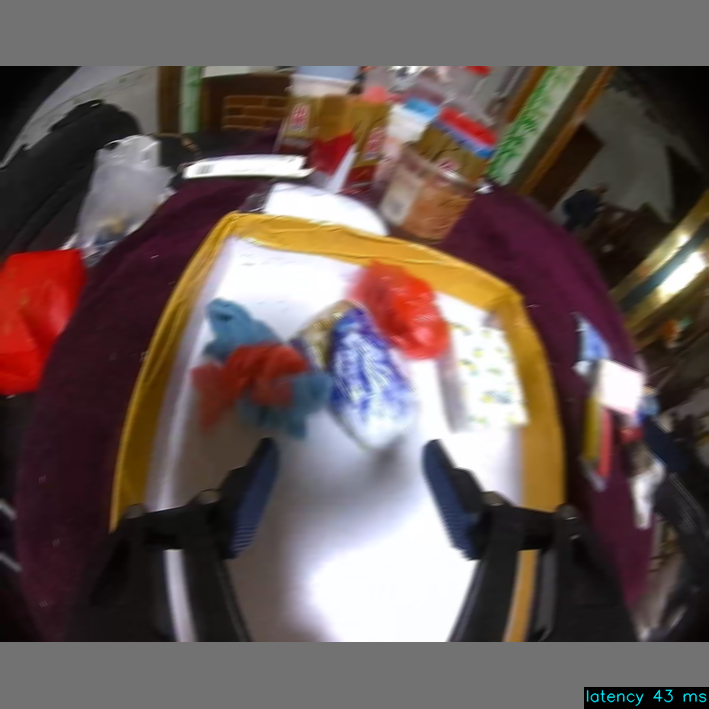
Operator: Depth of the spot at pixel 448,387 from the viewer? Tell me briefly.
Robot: It's 165mm away.
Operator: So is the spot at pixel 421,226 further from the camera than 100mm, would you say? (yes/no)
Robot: yes
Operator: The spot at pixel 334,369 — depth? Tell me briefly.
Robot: Maybe 133mm.
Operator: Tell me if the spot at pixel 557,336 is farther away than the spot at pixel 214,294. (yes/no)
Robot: yes
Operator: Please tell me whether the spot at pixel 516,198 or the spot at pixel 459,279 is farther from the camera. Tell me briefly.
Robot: The spot at pixel 516,198.
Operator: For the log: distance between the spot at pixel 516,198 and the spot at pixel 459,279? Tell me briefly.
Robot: It's about 527mm.
